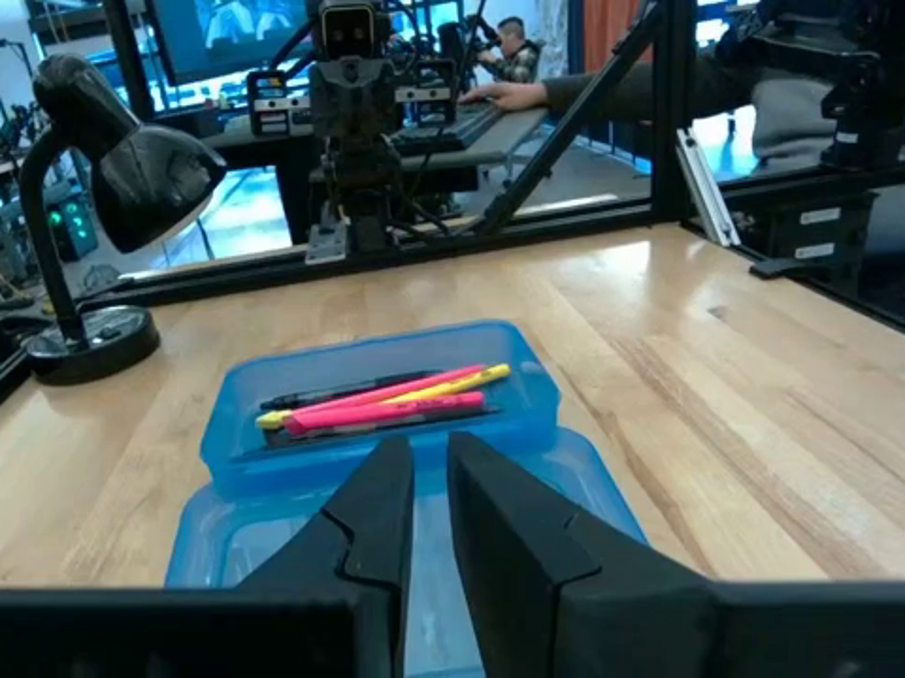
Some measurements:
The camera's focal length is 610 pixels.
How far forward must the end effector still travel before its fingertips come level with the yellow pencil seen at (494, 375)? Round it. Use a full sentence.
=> Projected onto the approach axis, the distance from the fingertips to the yellow pencil seen at (494, 375) comes to 30 centimetres.
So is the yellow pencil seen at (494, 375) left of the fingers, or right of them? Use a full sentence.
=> With respect to the fingers, the yellow pencil seen at (494, 375) is located on the right.
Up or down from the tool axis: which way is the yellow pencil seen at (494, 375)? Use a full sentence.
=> In the tool frame, the vertical direction toward the yellow pencil seen at (494, 375) is down.
